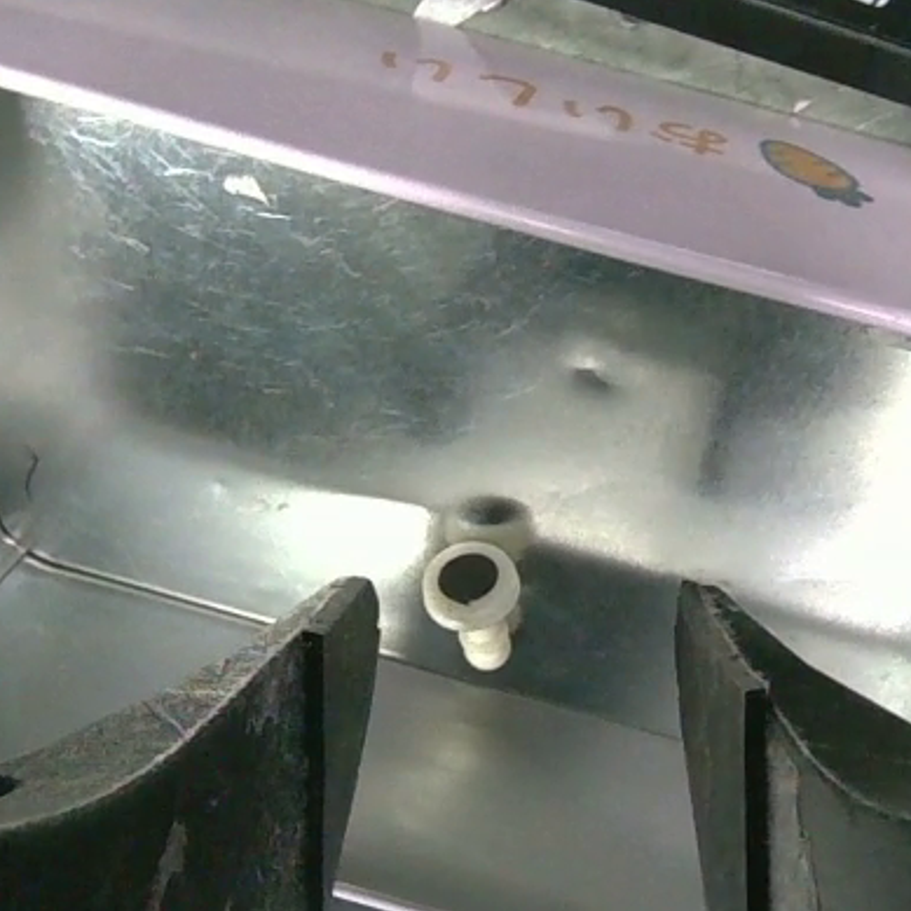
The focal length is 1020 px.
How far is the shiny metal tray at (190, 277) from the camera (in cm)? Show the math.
Actual size ≈ 12.3 cm
Edges: (378, 901), (597, 68)
Size in pixels = √((597 - 378)² + (901 - 68)²) = 861 px
Distance = focal length × actual size / size in pixels = 1020 × 12.3 / 861 = 14.6 cm
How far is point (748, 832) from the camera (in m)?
0.09
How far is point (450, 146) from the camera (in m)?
0.10
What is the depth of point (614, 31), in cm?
12.4
